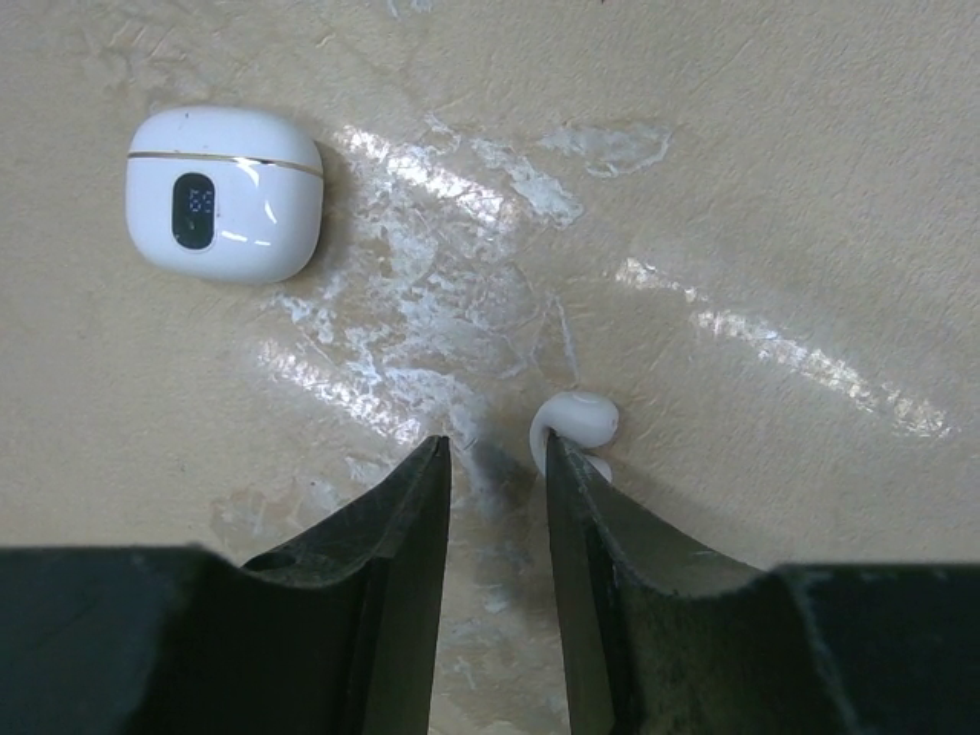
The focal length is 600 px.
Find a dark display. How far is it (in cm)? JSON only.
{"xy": [193, 212], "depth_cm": 15.1}
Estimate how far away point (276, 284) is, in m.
0.17
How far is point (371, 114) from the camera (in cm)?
16.4
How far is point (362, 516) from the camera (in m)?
0.09
